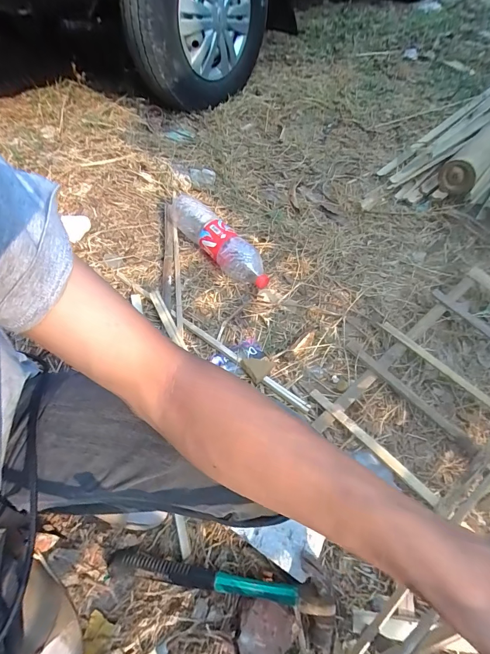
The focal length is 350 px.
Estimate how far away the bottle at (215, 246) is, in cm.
83.6
